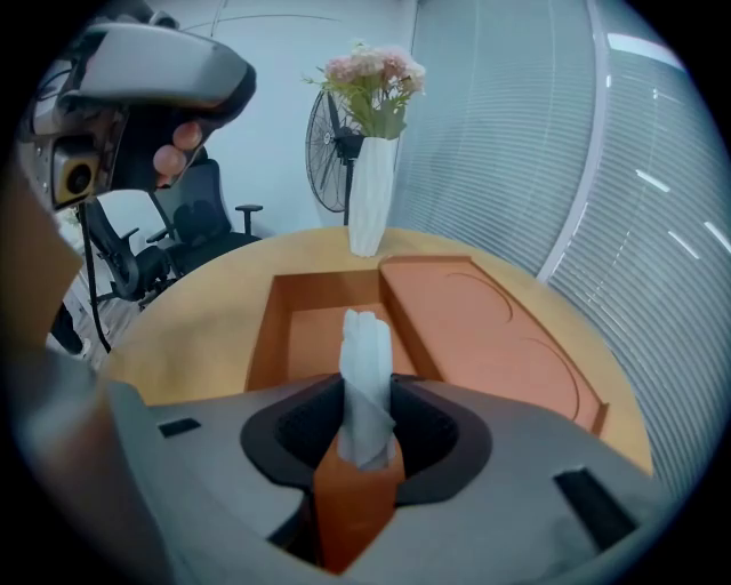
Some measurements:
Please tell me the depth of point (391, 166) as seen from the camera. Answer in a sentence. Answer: From the lens, point (391, 166) is about 25.2 centimeters away.
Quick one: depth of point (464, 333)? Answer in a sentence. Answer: In this image, the depth of point (464, 333) is roughly 13.1 centimeters.
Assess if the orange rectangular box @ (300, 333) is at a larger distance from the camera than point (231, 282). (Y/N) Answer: N
